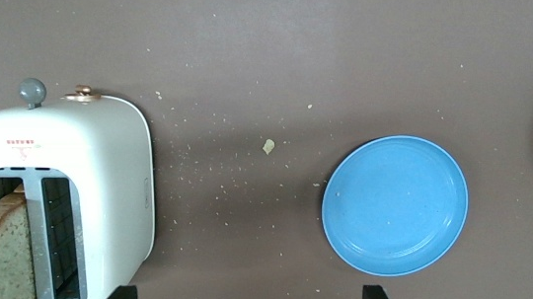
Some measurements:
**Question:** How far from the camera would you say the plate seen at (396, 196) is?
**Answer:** 52.4 cm

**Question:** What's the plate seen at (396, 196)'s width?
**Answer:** 19.9 cm

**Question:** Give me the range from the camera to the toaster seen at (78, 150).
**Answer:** 34.1 cm

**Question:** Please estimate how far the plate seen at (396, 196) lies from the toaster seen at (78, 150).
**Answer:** 39.3 cm

